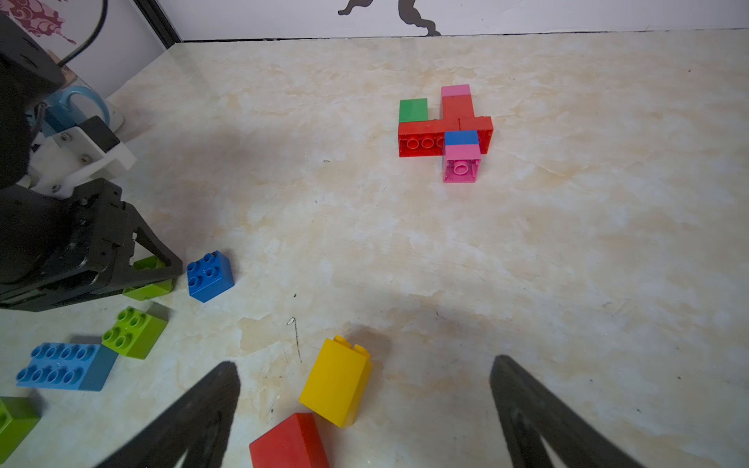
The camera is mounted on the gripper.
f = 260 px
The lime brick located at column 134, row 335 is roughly 0.037 meters across.
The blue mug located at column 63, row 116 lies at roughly 0.353 meters from the camera.
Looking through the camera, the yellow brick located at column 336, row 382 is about 0.168 meters away.
